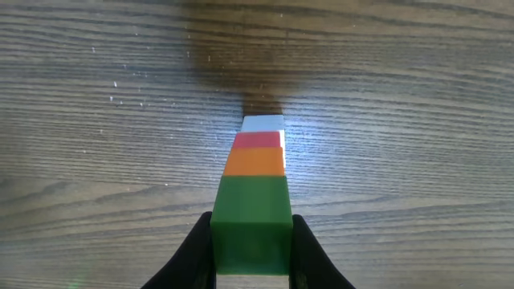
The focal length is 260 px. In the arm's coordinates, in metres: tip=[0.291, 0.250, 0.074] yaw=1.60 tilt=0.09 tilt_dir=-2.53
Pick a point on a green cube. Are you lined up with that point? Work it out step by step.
Green cube: at (250, 201)
Going straight down, the gripper lands at: (256, 227)
Gap right in the image ≈ -0.002 m
Gap up in the image ≈ 0.012 m
Image right, in the arm's axes = (cos(yaw), sin(yaw)) = (cos(1.60), sin(1.60)) = (-0.029, 1.000)
Image up, in the arm's axes = (-sin(yaw), cos(yaw)) = (-1.000, -0.029)
Move = gap right * image right + gap up * image up = -0.002 * (-0.029, 1.000) + 0.012 * (-1.000, -0.029) = (-0.012, -0.002) m
Goal = tip + move = (0.291, 0.250) + (-0.012, -0.002) = (0.279, 0.248) m
Length of the move = sqrt((-0.012)^2 + (-0.002)^2) = 0.012 m
Lined up (within 0.02 m)? 0.012 < 0.02, so yes
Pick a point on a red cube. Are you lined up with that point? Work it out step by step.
Red cube: at (259, 140)
Going straight down, the gripper lands at: (256, 227)
Gap right in the image ≈ -0.003 m
Gap up in the image ≈ 0.016 m
Image right, in the arm's axes = (cos(yaw), sin(yaw)) = (cos(1.60), sin(1.60)) = (-0.029, 1.000)
Image up, in the arm's axes = (-sin(yaw), cos(yaw)) = (-1.000, -0.029)
Move = gap right * image right + gap up * image up = -0.003 * (-0.029, 1.000) + 0.016 * (-1.000, -0.029) = (-0.016, -0.003) m
Goal = tip + move = (0.291, 0.250) + (-0.016, -0.003) = (0.275, 0.247) m
Length of the move = sqrt((-0.016)^2 + (-0.003)^2) = 0.016 m
Lined up (within 0.02 m)? 0.016 < 0.02, so yes
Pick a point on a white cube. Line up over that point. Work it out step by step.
White cube: at (264, 123)
Going straight down, the gripper lands at: (256, 227)
Gap right in the image ≈ -0.001 m
Gap up in the image ≈ 0.016 m
Image right, in the arm's axes = (cos(yaw), sin(yaw)) = (cos(1.60), sin(1.60)) = (-0.029, 1.000)
Image up, in the arm's axes = (-sin(yaw), cos(yaw)) = (-1.000, -0.029)
Move = gap right * image right + gap up * image up = -0.001 * (-0.029, 1.000) + 0.016 * (-1.000, -0.029) = (-0.016, -0.001) m
Goal = tip + move = (0.291, 0.250) + (-0.016, -0.001) = (0.275, 0.249) m
Length of the move = sqrt((-0.016)^2 + (-0.001)^2) = 0.016 m
Lined up to begin with (within 0.02 m)? 0.016 < 0.02, so yes
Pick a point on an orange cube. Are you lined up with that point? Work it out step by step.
Orange cube: at (254, 161)
Going straight down, the gripper lands at: (256, 227)
Gap right in the image ≈ -0.003 m
Gap up in the image ≈ 0.015 m
Image right, in the arm's axes = (cos(yaw), sin(yaw)) = (cos(1.60), sin(1.60)) = (-0.029, 1.000)
Image up, in the arm's axes = (-sin(yaw), cos(yaw)) = (-1.000, -0.029)
Move = gap right * image right + gap up * image up = -0.003 * (-0.029, 1.000) + 0.015 * (-1.000, -0.029) = (-0.015, -0.003) m
Goal = tip + move = (0.291, 0.250) + (-0.015, -0.003) = (0.276, 0.247) m
Length of the move = sqrt((-0.015)^2 + (-0.003)^2) = 0.015 m
Lined up (within 0.02 m)? 0.015 < 0.02, so yes
